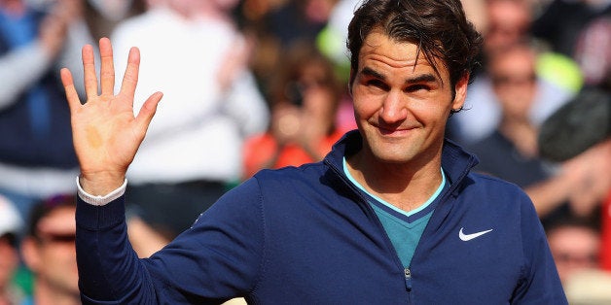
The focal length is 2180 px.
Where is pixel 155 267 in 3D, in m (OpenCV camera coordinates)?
(-0.39, 0.30, 5.73)

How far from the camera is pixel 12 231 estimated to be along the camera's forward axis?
1145cm

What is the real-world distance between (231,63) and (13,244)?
95.8 inches

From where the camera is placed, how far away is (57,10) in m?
12.5

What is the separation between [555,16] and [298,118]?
2.44m

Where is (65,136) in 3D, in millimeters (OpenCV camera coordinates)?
(-1382, -92, 12578)

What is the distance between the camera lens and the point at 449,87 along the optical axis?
6.51m

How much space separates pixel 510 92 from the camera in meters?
13.2

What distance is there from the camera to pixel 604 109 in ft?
44.2

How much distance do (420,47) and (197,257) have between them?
949 millimetres

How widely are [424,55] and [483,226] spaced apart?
0.55m

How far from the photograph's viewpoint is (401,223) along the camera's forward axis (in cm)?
636

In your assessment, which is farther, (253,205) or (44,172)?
(44,172)

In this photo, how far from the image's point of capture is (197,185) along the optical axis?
12828 mm

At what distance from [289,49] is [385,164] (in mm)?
7338

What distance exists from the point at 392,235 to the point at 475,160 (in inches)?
20.4

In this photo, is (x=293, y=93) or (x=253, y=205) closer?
(x=253, y=205)

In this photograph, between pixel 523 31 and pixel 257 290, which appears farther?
pixel 523 31

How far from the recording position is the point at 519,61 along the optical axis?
13.2 m

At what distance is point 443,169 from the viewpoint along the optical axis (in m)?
6.84

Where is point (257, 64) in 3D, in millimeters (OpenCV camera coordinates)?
(-313, -573, 14195)
